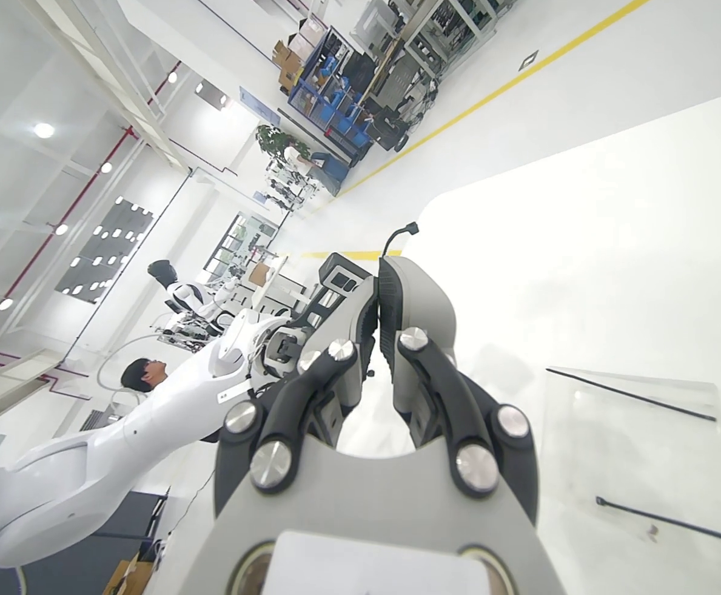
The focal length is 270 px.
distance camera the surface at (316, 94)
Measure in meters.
Approx. 4.001m
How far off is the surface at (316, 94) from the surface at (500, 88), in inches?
Approx. 122.1in
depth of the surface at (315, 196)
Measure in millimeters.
Approx. 5654mm
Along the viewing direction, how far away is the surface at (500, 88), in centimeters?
Approx. 196.9cm
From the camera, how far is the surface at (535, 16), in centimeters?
Approx. 201.0cm
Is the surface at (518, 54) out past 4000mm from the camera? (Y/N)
N
